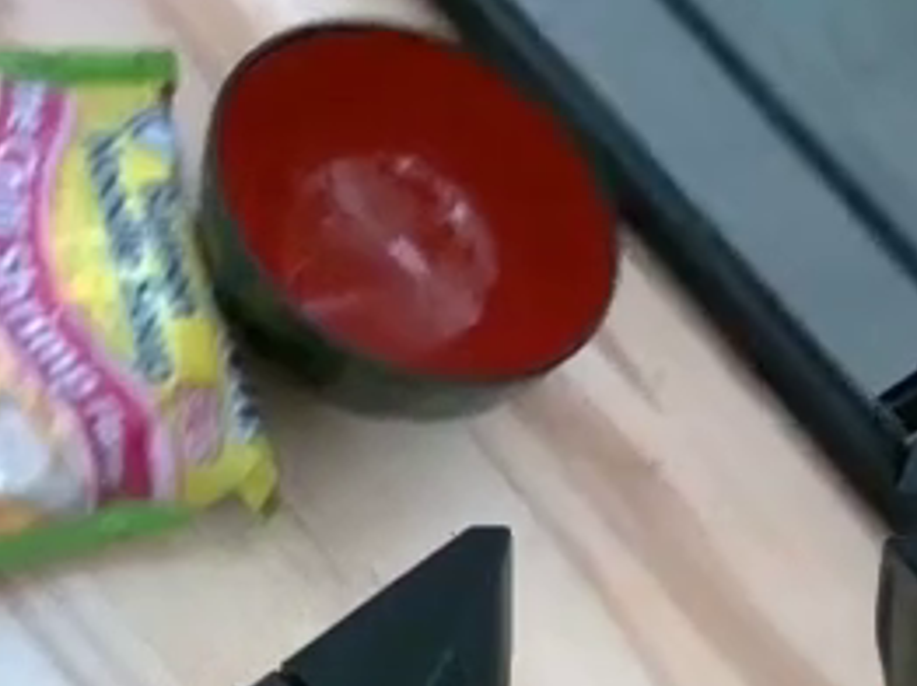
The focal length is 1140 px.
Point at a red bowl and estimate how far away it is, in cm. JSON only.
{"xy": [421, 222], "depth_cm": 33.2}
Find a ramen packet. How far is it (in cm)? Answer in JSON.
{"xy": [22, 421], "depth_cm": 25.3}
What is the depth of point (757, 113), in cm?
205.2
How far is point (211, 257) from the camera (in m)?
0.28
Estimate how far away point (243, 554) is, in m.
0.30
